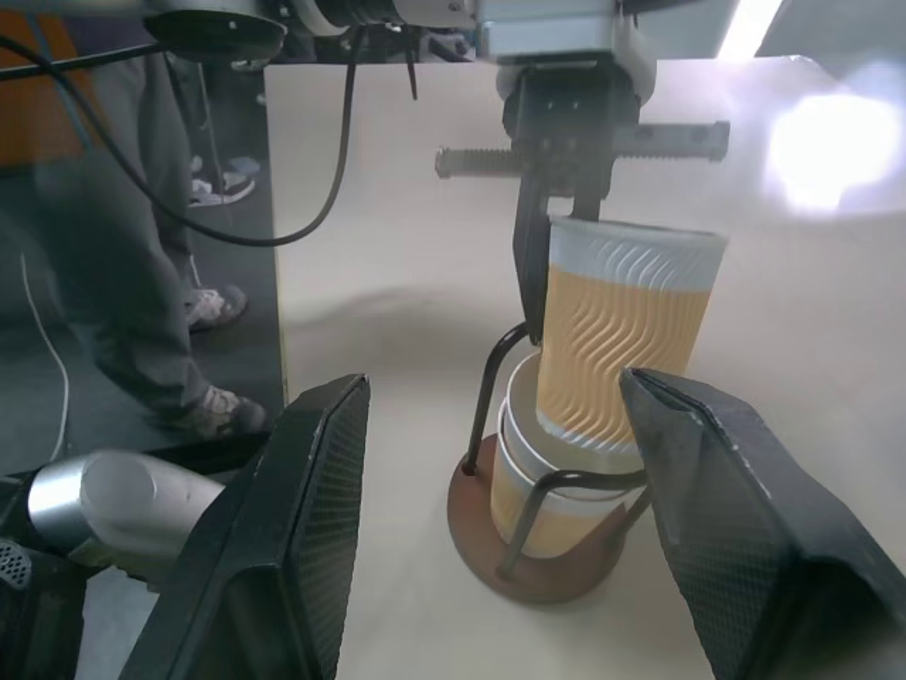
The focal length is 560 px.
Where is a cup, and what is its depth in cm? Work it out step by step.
Position in the image: (630, 286)
Edge pixels: (544, 332), (691, 350)
Size in the image = √((691 − 544)² + (350 − 332)²) = 148 px
Actual size ≈ 5.0 cm
Distance = focal length × actual size / size in the image = 560 × 5.0 / 148 = 18.9 cm
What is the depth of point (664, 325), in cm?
18.2
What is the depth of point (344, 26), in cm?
28.6
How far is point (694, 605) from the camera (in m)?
0.076
